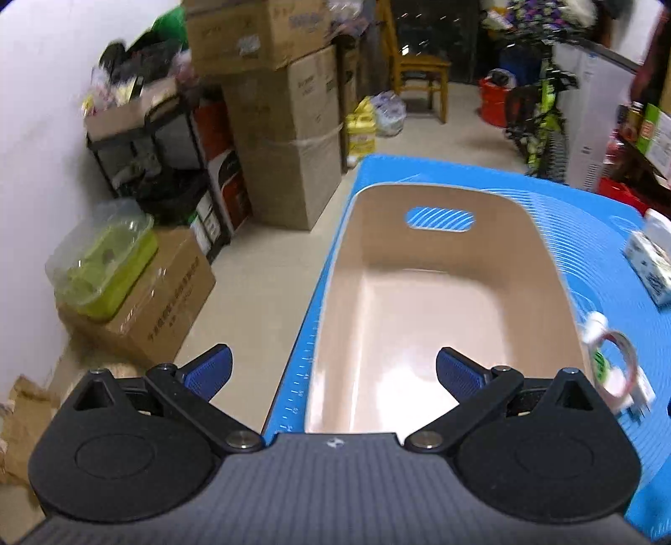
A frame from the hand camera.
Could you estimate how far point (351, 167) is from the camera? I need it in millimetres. about 1422mm
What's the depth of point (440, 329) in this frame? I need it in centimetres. about 33.3cm
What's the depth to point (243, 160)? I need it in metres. about 0.980m
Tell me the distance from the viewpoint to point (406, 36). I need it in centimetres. about 228.2cm
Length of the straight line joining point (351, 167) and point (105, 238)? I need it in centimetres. about 110.8cm
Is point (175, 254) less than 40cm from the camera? no
